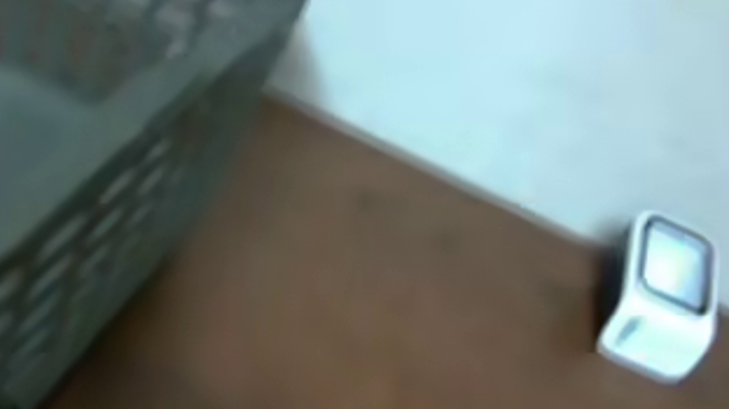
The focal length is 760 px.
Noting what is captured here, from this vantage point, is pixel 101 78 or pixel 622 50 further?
pixel 622 50

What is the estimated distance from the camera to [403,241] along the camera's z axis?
0.678 m

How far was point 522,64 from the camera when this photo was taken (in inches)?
27.25

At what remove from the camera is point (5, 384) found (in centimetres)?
31.2

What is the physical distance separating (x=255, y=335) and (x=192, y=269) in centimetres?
7.1

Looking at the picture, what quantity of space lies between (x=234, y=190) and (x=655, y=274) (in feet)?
1.216

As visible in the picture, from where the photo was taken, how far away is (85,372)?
1.573ft

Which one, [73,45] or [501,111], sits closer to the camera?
[73,45]

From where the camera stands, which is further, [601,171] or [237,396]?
[601,171]

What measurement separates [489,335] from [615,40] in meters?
0.280

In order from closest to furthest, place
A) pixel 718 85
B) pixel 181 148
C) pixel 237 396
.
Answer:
pixel 181 148, pixel 237 396, pixel 718 85

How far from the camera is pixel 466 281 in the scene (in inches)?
26.42

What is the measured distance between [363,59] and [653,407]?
0.408 metres

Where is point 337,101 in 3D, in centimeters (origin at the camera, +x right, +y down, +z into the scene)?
(-2.7, -10.4, 76.9)

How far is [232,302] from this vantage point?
56.2cm

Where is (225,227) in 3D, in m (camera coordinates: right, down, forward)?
(-0.111, 0.018, 0.615)

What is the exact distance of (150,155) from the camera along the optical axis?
0.311m

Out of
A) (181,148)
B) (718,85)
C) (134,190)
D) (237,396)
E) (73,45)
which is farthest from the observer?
(718,85)

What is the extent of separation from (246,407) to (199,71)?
29.2 cm

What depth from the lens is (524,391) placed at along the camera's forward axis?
59.9 cm

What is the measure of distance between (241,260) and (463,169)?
278mm

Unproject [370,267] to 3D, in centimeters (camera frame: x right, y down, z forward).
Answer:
(0.5, 5.3, 64.1)

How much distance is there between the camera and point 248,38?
0.312 metres
